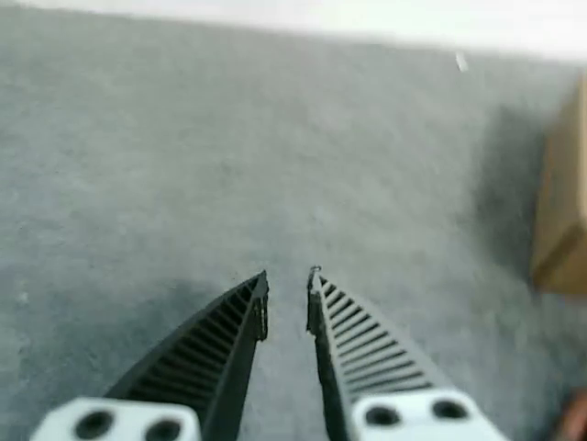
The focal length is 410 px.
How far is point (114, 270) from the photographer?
0.23 meters

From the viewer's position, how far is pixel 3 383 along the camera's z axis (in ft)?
0.62

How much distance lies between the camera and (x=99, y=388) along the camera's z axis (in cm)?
18.7

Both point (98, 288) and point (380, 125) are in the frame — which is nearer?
point (98, 288)

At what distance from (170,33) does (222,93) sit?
0.14m

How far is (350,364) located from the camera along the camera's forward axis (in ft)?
0.29

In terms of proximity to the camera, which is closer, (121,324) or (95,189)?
(121,324)

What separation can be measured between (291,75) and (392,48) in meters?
0.11

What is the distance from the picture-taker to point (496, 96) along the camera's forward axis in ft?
1.15

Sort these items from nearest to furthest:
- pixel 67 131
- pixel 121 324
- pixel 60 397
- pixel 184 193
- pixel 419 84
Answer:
1. pixel 60 397
2. pixel 121 324
3. pixel 184 193
4. pixel 67 131
5. pixel 419 84

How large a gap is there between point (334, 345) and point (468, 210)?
0.20 m

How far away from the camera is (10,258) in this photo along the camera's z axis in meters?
0.24

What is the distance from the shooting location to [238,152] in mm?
300

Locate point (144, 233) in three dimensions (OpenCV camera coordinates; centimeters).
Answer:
(-9.0, 0.7, 24.8)

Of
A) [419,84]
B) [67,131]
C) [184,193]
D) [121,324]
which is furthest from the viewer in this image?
[419,84]

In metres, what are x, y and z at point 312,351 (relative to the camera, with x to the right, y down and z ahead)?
(0.009, 0.061, 0.197)

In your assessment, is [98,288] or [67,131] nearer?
[98,288]

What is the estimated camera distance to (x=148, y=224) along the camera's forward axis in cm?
25.3

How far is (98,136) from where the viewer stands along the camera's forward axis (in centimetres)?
31.5

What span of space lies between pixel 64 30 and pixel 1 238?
29.6 cm

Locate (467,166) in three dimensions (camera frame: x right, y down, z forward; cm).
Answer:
(12.0, -3.8, 28.8)

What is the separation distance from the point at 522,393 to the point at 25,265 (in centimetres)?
26.2

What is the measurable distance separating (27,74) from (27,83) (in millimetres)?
16
